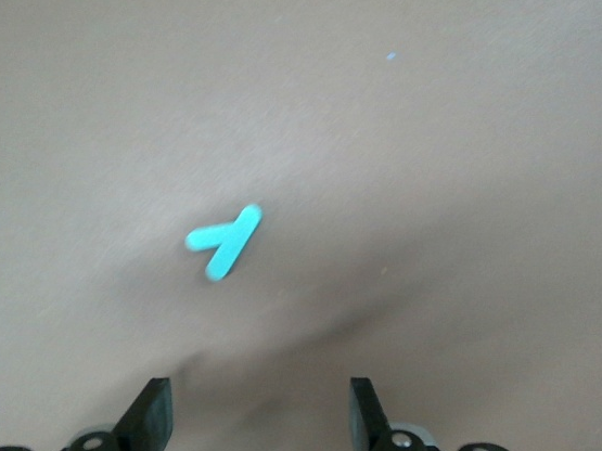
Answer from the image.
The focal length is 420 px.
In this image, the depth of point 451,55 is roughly 196 mm.
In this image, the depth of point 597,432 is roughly 204 mm.
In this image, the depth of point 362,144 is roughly 192 mm.
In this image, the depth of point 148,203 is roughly 181 mm.
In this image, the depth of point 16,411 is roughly 175 mm.
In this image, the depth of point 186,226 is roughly 183 mm.
